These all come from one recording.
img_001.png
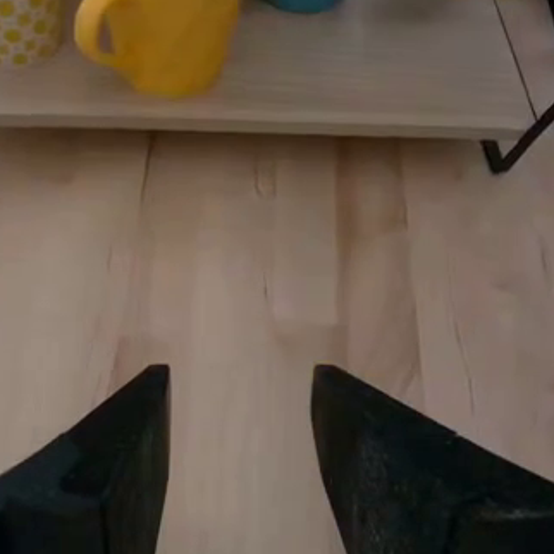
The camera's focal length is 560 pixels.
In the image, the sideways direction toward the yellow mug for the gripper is left.
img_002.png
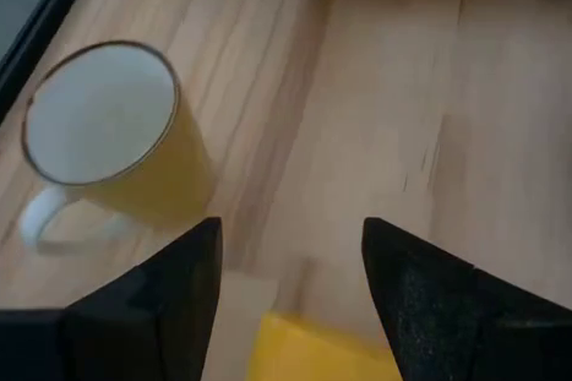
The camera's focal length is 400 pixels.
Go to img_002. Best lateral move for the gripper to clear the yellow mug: right.
